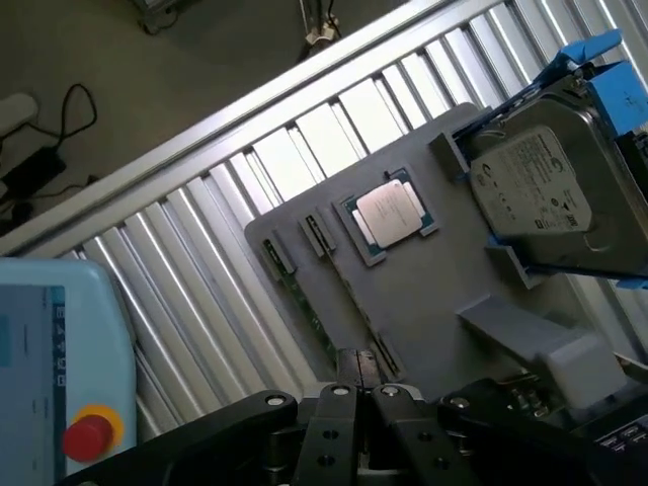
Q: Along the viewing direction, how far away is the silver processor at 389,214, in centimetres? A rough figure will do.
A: 30 cm
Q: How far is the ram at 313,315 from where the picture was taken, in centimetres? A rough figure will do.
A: 31 cm
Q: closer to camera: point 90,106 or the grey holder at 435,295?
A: the grey holder at 435,295
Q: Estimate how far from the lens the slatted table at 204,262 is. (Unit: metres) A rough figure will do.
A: 0.33 m
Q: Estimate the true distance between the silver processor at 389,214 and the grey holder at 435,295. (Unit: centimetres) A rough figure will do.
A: 8 cm
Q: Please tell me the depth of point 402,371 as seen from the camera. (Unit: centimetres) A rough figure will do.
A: 30 cm
